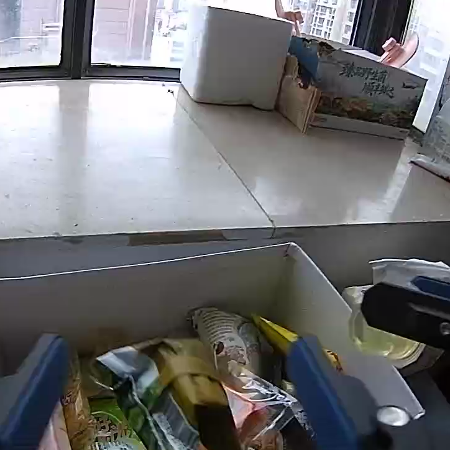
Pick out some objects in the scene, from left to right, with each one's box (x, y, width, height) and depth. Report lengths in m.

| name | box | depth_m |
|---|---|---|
| white foam box | [180, 6, 113, 104] | 0.616 |
| yellow snack package | [252, 315, 90, 57] | 0.321 |

